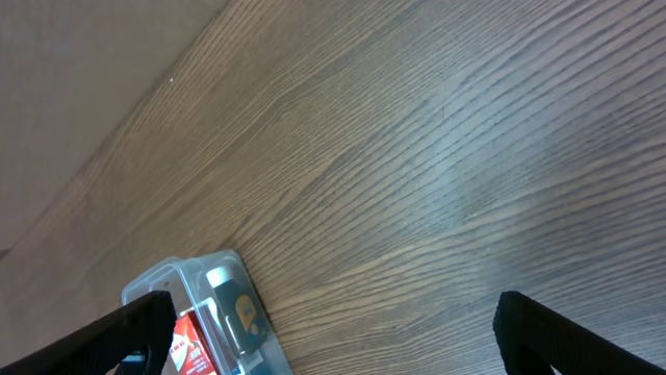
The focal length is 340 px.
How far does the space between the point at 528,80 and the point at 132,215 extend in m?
0.604

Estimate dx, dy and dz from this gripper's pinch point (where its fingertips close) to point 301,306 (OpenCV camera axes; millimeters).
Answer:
(-36, 117, 331)

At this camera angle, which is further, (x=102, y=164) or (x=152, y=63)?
(x=102, y=164)

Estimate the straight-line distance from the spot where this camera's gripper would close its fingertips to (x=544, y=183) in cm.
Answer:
27.5

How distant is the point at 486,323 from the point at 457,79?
236mm

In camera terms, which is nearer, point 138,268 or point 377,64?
point 377,64

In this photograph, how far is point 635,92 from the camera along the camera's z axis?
0.259m

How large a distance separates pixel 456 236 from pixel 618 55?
0.643ft

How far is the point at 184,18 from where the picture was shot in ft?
1.437

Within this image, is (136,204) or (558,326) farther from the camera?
(136,204)

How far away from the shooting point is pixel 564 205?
0.287 meters

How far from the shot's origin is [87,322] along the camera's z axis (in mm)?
684

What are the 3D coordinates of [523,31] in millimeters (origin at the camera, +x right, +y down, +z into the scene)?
(168, -134, 290)

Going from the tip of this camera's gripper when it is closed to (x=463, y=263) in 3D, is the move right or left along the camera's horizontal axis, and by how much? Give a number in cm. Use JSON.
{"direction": "right", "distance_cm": 13.1}

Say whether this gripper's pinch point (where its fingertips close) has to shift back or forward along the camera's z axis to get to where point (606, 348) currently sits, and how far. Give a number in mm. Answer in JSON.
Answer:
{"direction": "back", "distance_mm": 34}

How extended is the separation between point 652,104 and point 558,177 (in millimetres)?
81

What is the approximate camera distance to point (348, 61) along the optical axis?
1.208 feet

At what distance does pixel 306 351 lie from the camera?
0.429 meters

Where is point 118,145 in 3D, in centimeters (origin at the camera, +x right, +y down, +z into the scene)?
(-36.6, -7.1, 58.0)

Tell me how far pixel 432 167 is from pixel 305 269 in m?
0.198

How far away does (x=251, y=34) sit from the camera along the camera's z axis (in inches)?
16.79

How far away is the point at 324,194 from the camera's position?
39.7 centimetres

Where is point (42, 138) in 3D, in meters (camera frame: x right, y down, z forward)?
(-0.456, -0.076, 0.529)

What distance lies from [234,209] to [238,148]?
8.5 cm

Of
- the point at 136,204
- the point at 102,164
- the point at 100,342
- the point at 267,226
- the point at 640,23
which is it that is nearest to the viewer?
the point at 100,342

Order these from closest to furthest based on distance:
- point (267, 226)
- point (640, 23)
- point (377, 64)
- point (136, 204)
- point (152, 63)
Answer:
1. point (640, 23)
2. point (377, 64)
3. point (267, 226)
4. point (152, 63)
5. point (136, 204)

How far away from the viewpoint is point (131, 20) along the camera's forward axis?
0.409 meters
